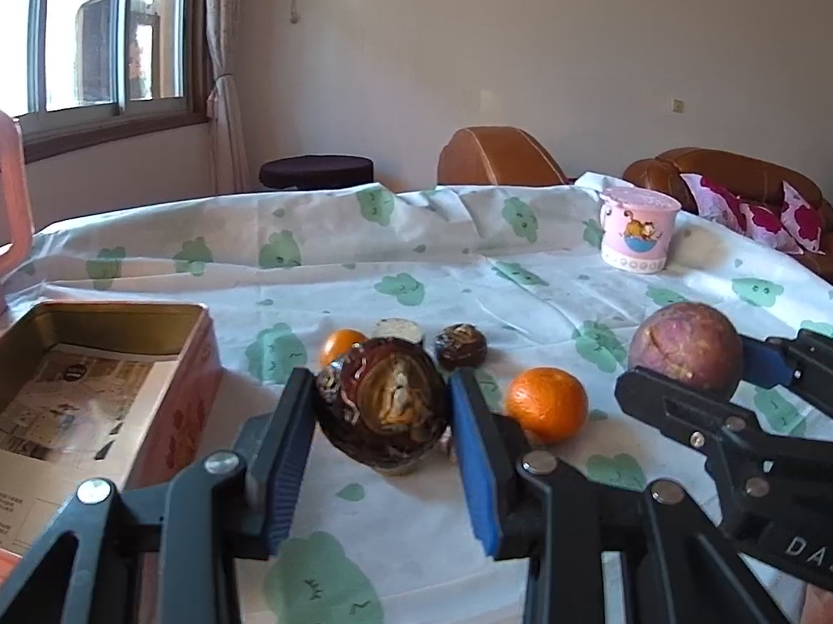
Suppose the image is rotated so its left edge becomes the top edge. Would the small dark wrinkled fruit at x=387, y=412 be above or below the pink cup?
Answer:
Above.
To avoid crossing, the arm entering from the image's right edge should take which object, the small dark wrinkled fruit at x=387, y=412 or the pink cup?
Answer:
The pink cup.
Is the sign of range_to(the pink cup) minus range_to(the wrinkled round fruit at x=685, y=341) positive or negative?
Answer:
Positive.
